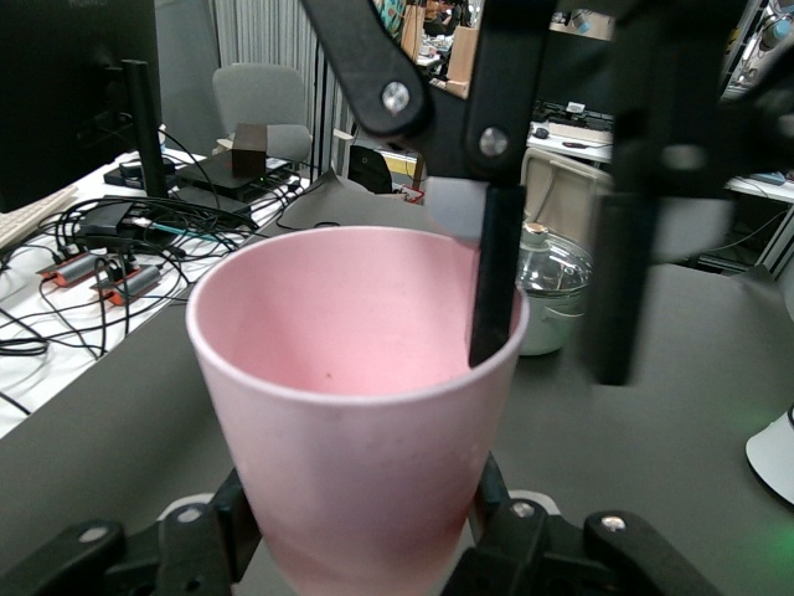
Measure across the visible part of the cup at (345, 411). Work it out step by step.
True span ≈ 5.7 cm
Opposite edges: (216, 411), (500, 411)
Span in pixels = 500 - 216 = 284 px
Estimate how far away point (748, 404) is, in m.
0.79
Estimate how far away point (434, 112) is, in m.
0.10
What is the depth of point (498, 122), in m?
0.10
